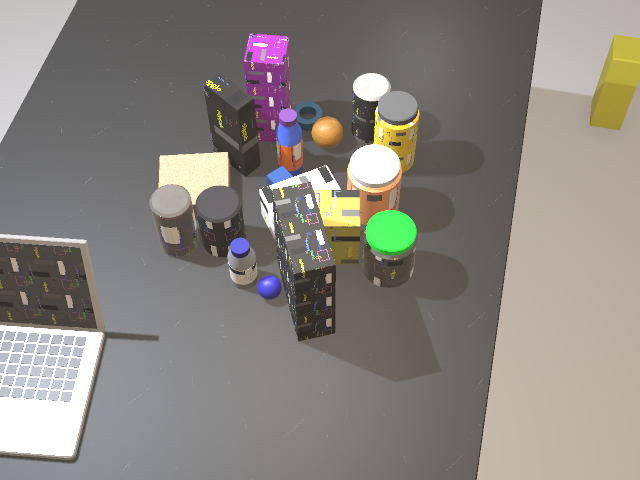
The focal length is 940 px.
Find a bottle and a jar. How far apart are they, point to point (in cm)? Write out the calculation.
Bottle: pixel (289, 142), depth ≈ 158.9 cm
Jar: pixel (389, 249), depth ≈ 144.6 cm
Difference in the image plane ≈ 24.0 cm
Depth difference = 158.9 − 144.6 = 14.3 cm
Total distance = √(difference in the image plane² + depth difference²) = √(24.0² + 14.3²) = 27.9 cm
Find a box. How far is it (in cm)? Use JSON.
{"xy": [305, 260], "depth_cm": 132.5}
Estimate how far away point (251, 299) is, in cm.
152.6
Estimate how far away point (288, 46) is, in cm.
157.7
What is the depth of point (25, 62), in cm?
302.0
